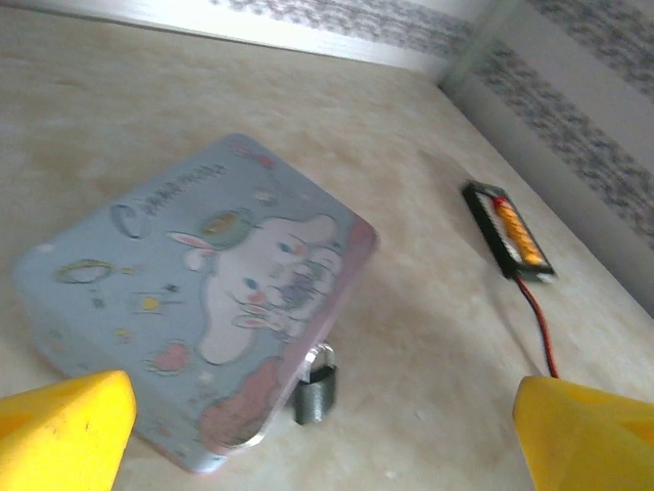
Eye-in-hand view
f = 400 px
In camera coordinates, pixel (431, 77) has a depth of 77 centimetres.
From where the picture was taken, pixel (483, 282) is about 42 centimetres away.
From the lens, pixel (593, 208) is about 63 centimetres away.
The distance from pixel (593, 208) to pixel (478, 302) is 38 centimetres.
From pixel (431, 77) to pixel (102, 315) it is 76 centimetres.
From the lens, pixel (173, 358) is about 17 centimetres away.
